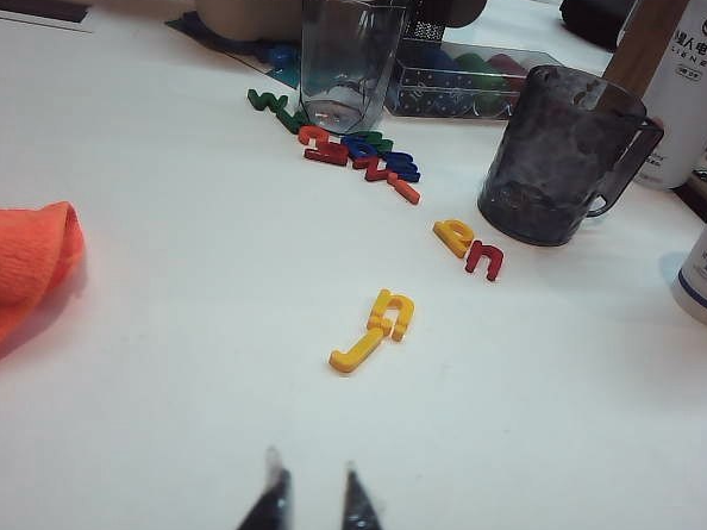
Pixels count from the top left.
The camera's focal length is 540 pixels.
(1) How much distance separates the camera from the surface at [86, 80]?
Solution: Roughly 0.415 m.
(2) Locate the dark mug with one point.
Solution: [561, 155]
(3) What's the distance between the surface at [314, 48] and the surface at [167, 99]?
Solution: Roughly 0.122 m.
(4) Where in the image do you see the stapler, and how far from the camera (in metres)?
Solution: This photo doesn't show any stapler.
